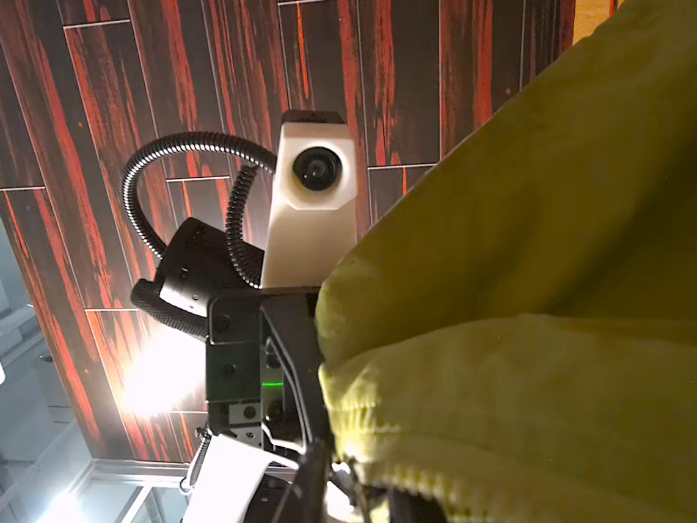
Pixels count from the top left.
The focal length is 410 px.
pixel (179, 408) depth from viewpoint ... 882 mm
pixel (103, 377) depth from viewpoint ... 874 mm
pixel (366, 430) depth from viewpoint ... 100 mm
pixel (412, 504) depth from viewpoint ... 74 mm
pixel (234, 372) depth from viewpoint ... 196 mm
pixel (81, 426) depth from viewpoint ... 939 mm
